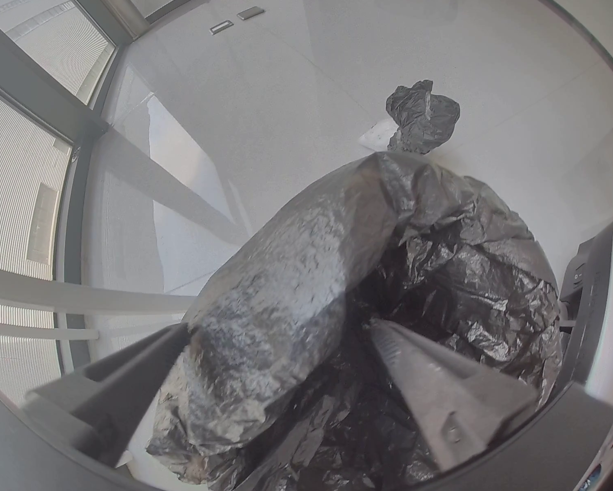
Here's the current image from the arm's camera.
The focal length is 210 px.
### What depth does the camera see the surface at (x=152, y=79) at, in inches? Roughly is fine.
24 inches.

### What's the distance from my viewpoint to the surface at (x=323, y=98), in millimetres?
438 millimetres.

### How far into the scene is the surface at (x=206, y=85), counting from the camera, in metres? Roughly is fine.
0.52 metres.

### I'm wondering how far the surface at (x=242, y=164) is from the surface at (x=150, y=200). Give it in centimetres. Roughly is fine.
27 centimetres.

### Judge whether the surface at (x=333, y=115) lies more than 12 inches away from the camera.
Yes.

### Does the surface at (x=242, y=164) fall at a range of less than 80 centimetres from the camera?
Yes.

